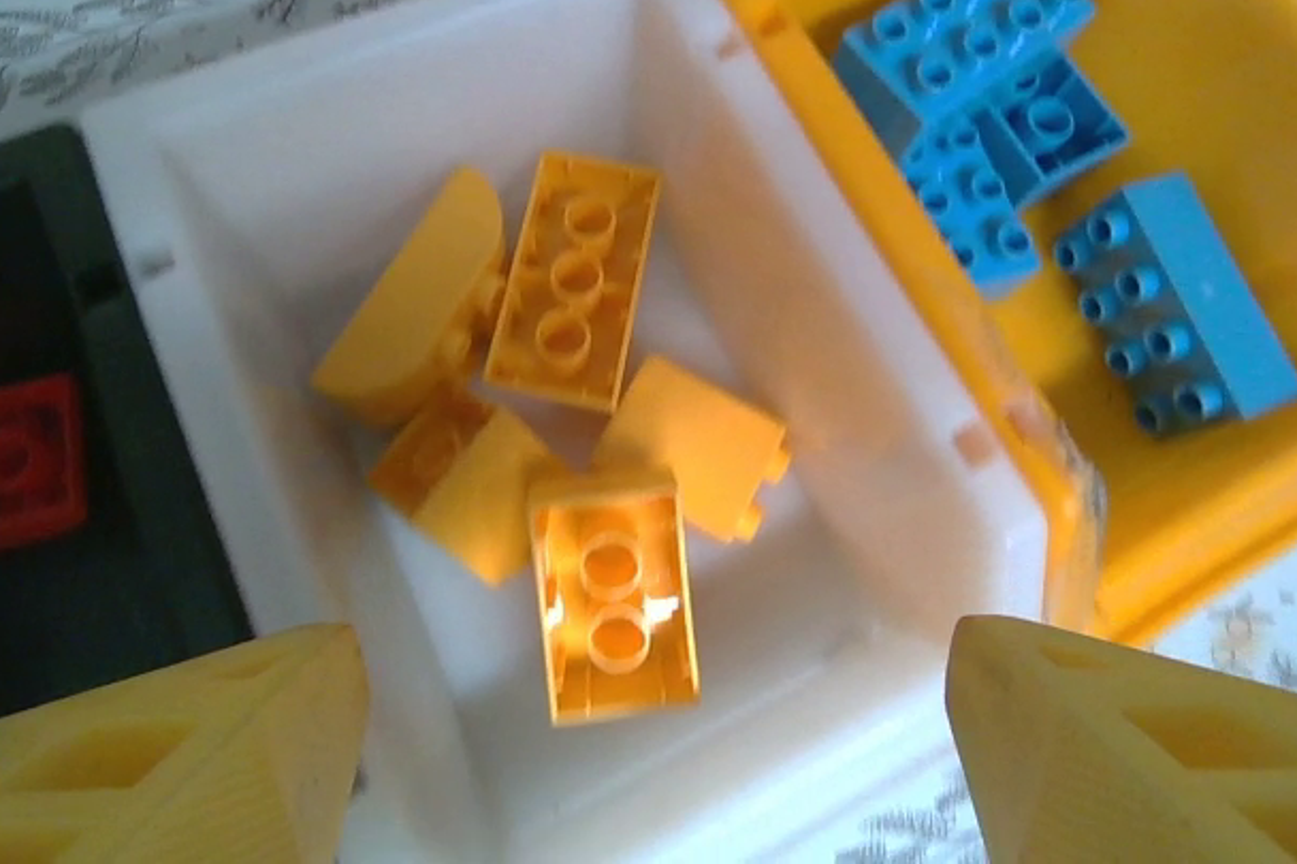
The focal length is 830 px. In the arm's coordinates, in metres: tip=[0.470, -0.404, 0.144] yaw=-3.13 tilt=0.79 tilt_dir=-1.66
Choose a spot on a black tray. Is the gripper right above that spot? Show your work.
Black tray: pixel (15, 312)
Going straight down, the gripper lands at: (615, 650)
Offset right in the picture ≈ -0.128 m
Offset up in the picture ≈ 0.068 m
Picture right, in the arm's axes = (cos(yaw), sin(yaw)) = (cos(-3.13), sin(-3.13)) = (-1.000, -0.012)
Picture up, in the arm's axes = (-sin(yaw), cos(yaw)) = (0.012, -1.000)
Move = offset right × picture right + offset up × picture up = -0.128 × (-1.000, -0.012) + 0.068 × (0.012, -1.000) = (0.129, -0.066) m
New position = tip + move = (0.470, -0.404) + (0.129, -0.066) = (0.599, -0.470) m
Length of the move = √(0.129² + (-0.066)²) = 0.145 m
Lined up (within 0.02 m)? 0.145 ≥ 0.02, so no
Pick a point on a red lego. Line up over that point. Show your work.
Red lego: pixel (11, 457)
Going straight down, the gripper lands at: (615, 650)
Offset right in the picture ≈ -0.135 m
Offset up in the picture ≈ 0.042 m
Picture right, in the arm's axes = (cos(yaw), sin(yaw)) = (cos(-3.13), sin(-3.13)) = (-1.000, -0.012)
Picture up, in the arm's axes = (-sin(yaw), cos(yaw)) = (0.012, -1.000)
Move = offset right × picture right + offset up × picture up = -0.135 × (-1.000, -0.012) + 0.042 × (0.012, -1.000) = (0.136, -0.040) m
New position = tip + move = (0.470, -0.404) + (0.136, -0.040) = (0.606, -0.444) m
Length of the move = √(0.136² + (-0.040)²) = 0.142 m
Lined up already (within 0.02 m)? 0.142 ≥ 0.02, so no
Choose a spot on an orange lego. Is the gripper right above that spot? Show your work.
Orange lego: pixel (613, 598)
Going straight down, the gripper lands at: (615, 650)
Offset right in the picture ≈ -0.001 m
Offset up in the picture ≈ 0.010 m
Picture right, in the arm's axes = (cos(yaw), sin(yaw)) = (cos(-3.13), sin(-3.13)) = (-1.000, -0.012)
Picture up, in the arm's axes = (-sin(yaw), cos(yaw)) = (0.012, -1.000)
Move = offset right × picture right + offset up × picture up = -0.001 × (-1.000, -0.012) + 0.010 × (0.012, -1.000) = (0.001, -0.010) m
New position = tip + move = (0.470, -0.404) + (0.001, -0.010) = (0.471, -0.414) m
Length of the move = √(0.001² + (-0.010)²) = 0.010 m
Lined up (within 0.02 m)? 0.010 < 0.02, so yes
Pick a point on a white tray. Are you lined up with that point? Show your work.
White tray: pixel (378, 116)
Going straight down, the gripper lands at: (615, 650)
Offset right in the picture ≈ -0.053 m
Offset up in the picture ≈ 0.110 m
Picture right, in the arm's axes = (cos(yaw), sin(yaw)) = (cos(-3.13), sin(-3.13)) = (-1.000, -0.012)
Picture up, in the arm's axes = (-sin(yaw), cos(yaw)) = (0.012, -1.000)
Move = offset right × picture right + offset up × picture up = -0.053 × (-1.000, -0.012) + 0.110 × (0.012, -1.000) = (0.054, -0.109) m
New position = tip + move = (0.470, -0.404) + (0.054, -0.109) = (0.524, -0.513) m
Length of the move = √(0.054² + (-0.109)²) = 0.122 m
Lined up (within 0.02 m)? 0.122 ≥ 0.02, so no
